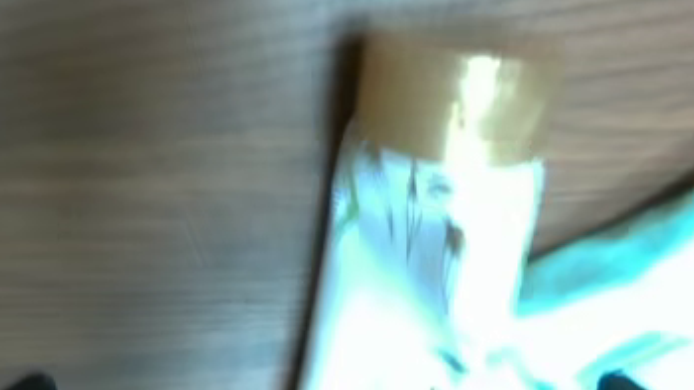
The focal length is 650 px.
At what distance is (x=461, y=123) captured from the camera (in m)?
0.153

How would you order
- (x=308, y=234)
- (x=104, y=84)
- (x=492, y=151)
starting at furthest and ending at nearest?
1. (x=308, y=234)
2. (x=104, y=84)
3. (x=492, y=151)

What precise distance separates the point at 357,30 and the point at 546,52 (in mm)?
59

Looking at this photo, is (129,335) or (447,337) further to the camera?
(129,335)

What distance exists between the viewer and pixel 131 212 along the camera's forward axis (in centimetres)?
19.4

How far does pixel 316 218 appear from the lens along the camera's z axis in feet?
0.670

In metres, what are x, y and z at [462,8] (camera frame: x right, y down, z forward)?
(0.034, -0.054, 0.189)

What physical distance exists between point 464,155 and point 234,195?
0.250 feet

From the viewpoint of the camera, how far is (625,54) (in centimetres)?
20.2

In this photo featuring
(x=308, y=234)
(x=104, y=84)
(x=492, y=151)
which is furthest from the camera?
(x=308, y=234)

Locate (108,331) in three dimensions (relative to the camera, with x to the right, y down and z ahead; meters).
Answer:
(-0.078, 0.045, 0.207)

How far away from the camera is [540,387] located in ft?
0.705

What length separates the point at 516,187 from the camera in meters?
0.164

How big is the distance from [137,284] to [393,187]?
0.308ft

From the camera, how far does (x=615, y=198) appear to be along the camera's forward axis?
21.9 centimetres

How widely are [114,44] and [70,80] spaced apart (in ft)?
0.053

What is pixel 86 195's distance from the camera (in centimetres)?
19.0

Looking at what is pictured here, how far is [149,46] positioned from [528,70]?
0.102 meters

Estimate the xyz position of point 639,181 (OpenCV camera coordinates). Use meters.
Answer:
(0.097, -0.005, 0.218)

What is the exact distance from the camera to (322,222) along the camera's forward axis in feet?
0.673

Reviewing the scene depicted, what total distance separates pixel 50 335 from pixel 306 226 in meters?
0.090

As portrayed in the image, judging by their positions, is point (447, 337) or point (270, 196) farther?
point (270, 196)

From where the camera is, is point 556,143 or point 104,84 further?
point 556,143
